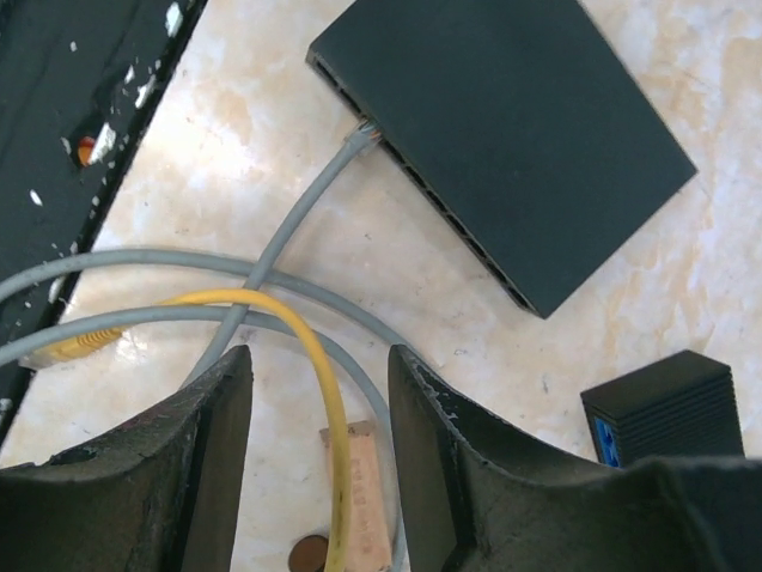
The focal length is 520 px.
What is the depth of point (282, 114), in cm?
22.9
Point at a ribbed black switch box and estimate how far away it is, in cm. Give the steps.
Position in the image: (663, 413)
Edges: (589, 423), (734, 399)
Size in the image = √((734 − 589)² + (423 − 399)²) = 147 px
Physical size ≈ 7.0 cm
Depth = focal length × physical size ÷ size in the image = 520 × 7.0 ÷ 147 = 24.8 cm
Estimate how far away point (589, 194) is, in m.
0.230
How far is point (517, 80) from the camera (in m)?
0.217
